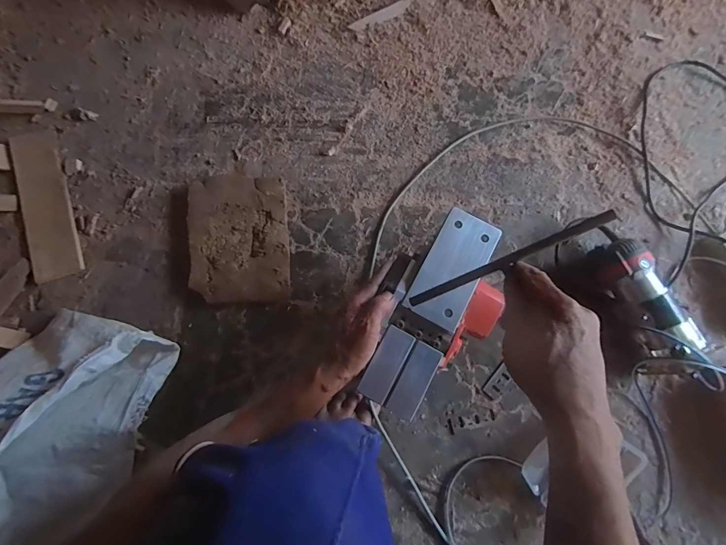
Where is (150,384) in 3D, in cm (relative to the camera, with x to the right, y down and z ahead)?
(-30.7, 16.1, 51.8)

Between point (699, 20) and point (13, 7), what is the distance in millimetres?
1424

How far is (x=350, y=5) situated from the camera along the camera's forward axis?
29.58 inches

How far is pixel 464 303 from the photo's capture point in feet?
1.503

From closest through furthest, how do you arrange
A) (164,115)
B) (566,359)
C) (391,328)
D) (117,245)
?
(566,359) → (391,328) → (117,245) → (164,115)

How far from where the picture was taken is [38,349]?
0.524 metres

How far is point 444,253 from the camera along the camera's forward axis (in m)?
0.471

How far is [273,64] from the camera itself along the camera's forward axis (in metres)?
0.729

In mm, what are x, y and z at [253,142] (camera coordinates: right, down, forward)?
(-210, -251, 689)

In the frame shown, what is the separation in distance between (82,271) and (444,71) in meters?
0.781

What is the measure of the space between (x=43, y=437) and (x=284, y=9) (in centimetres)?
85.3

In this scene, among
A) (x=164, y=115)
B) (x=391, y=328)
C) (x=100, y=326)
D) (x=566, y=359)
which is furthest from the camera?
(x=164, y=115)

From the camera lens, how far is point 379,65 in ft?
2.420

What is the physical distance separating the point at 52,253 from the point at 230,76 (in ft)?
1.522

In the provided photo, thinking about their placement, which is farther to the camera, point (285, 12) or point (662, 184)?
point (285, 12)

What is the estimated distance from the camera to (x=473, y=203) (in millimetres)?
653

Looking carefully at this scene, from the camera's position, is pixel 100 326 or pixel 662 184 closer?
pixel 100 326

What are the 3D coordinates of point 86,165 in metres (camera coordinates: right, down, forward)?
(-0.518, -0.200, 0.671)

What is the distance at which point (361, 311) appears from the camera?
1.424 ft

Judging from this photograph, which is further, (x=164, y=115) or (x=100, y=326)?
(x=164, y=115)

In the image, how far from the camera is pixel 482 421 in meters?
0.567

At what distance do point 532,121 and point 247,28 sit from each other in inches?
24.26

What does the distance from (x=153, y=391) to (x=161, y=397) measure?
60 millimetres
